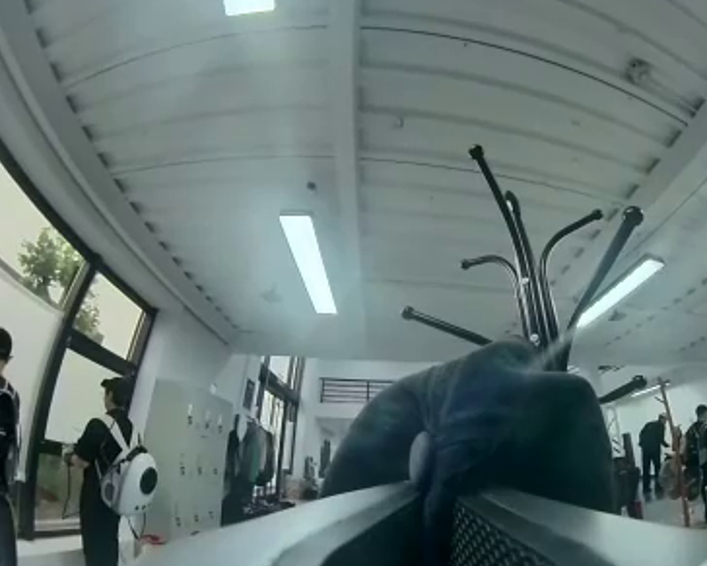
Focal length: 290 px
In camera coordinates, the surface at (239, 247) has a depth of 260 cm.
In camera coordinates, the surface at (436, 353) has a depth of 387 cm.
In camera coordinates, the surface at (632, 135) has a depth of 118 cm.
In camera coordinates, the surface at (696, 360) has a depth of 260 cm.
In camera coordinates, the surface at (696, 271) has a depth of 173 cm.
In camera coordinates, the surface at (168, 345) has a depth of 293 cm.
